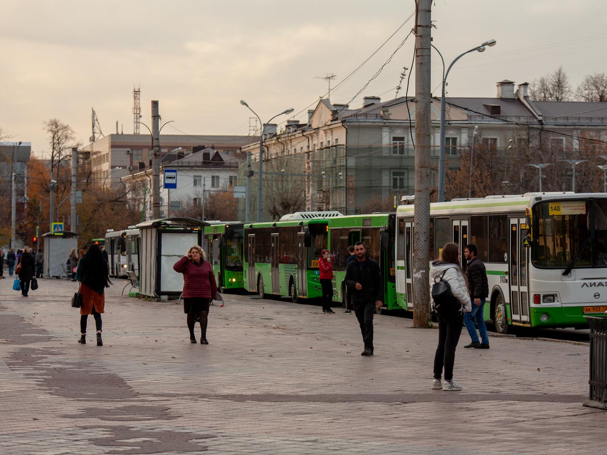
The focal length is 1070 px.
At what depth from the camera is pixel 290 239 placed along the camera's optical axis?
3477 centimetres

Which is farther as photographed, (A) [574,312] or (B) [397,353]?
(A) [574,312]

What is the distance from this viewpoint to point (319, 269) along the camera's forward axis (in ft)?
99.8

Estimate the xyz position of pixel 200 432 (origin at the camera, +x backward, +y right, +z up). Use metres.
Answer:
(-8.86, -0.85, -1.69)

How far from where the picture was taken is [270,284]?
3698cm

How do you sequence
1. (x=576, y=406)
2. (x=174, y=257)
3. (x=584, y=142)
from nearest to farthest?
(x=576, y=406) < (x=174, y=257) < (x=584, y=142)

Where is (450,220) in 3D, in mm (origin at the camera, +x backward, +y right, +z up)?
(-23873, 3291, 149)

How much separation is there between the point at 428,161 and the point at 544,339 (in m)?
4.64

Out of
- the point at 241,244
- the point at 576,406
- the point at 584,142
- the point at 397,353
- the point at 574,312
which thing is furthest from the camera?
the point at 584,142

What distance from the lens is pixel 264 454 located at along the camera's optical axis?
787cm

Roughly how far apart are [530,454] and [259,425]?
252 cm

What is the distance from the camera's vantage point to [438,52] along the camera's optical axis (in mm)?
37872

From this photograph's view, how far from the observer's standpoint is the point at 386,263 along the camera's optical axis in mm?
27685

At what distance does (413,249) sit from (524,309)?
12.4 ft

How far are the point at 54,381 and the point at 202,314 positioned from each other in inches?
209

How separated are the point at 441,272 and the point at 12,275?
5715 cm

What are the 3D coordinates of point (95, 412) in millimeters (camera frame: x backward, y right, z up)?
(-9991, -1936, -1721)

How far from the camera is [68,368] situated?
45.4 feet

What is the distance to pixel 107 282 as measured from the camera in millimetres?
17420

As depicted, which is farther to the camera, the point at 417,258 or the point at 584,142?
the point at 584,142

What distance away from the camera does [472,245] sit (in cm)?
1707

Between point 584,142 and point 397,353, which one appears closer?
point 397,353

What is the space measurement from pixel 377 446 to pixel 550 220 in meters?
12.7
